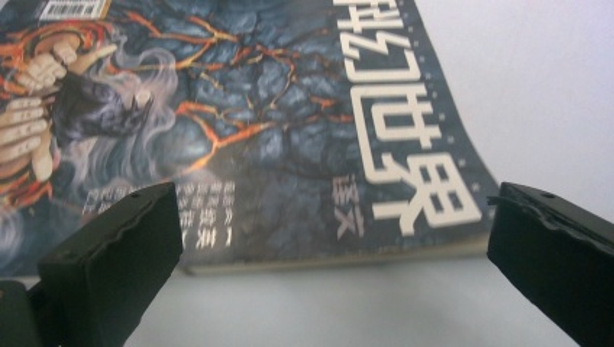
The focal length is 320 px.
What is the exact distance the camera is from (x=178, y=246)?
0.278 feet

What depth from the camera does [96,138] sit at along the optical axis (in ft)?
0.486

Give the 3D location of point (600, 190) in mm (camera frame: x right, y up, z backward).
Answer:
(138, -8, -146)

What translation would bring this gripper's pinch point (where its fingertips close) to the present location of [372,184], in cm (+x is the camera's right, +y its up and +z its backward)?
(1.9, 0.2, -2.0)

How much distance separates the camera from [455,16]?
209mm

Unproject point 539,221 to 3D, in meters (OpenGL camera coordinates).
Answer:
(0.051, -0.011, -0.068)

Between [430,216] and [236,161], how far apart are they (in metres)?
0.084

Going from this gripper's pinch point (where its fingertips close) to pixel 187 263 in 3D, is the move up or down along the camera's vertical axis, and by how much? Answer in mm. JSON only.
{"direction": "down", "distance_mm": 27}

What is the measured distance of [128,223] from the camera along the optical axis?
2.60 inches

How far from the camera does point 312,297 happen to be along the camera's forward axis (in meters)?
0.124

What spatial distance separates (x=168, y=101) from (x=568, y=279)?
166 millimetres

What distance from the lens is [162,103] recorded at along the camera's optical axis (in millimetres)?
158

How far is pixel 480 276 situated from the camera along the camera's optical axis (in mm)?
128

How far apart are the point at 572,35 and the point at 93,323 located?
0.916 feet

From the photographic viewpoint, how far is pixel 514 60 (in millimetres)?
189

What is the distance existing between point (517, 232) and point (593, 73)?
17.7cm

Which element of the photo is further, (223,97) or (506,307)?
(223,97)

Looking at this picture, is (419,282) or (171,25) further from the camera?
(171,25)

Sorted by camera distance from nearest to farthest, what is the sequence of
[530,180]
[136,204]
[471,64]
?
[136,204] → [530,180] → [471,64]

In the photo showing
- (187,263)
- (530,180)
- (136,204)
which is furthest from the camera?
(530,180)

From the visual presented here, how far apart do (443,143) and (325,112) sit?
0.057 meters

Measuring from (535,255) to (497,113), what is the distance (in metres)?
0.123

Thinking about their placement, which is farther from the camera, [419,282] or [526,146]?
[526,146]

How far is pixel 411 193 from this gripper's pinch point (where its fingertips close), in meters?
0.038

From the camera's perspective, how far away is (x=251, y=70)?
16.9 cm

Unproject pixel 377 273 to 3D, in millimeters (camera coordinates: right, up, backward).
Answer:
(29, -41, -128)

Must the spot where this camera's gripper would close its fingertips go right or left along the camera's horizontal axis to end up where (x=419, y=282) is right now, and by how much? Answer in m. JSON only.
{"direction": "right", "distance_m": 0.037}
